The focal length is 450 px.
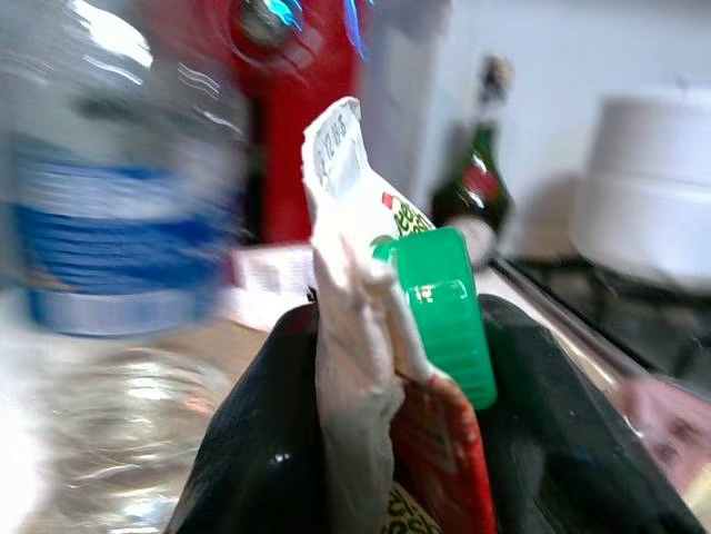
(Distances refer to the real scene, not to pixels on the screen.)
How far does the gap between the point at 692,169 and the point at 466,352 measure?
445 mm

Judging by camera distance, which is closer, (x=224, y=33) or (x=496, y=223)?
(x=224, y=33)

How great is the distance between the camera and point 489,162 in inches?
20.04

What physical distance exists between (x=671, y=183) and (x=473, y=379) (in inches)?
17.43

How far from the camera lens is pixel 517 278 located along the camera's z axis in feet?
1.680

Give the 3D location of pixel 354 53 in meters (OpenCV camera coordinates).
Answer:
(-0.001, -0.163, 0.343)

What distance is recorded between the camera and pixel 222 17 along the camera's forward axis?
1.036ft

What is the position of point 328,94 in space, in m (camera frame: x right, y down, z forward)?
(-0.022, -0.133, 0.345)

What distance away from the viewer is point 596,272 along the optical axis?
1.578 feet

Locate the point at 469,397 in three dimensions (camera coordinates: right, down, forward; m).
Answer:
(0.015, 0.018, 0.062)

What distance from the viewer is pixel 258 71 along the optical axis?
33.6 centimetres

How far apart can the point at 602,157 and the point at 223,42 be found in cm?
36.8

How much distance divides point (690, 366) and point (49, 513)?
0.415 metres

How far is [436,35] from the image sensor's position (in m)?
0.429

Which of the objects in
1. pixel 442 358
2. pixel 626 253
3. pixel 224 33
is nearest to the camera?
pixel 442 358

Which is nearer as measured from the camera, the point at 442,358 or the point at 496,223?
the point at 442,358

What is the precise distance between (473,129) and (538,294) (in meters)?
0.194

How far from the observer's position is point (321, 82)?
1.124ft

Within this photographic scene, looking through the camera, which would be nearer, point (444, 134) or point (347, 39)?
point (347, 39)

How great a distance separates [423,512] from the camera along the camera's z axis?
6.2 cm

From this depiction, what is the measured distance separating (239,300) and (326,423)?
0.305 meters

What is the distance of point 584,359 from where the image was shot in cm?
37.0

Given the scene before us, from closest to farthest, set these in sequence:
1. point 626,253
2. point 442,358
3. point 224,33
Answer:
1. point 442,358
2. point 224,33
3. point 626,253
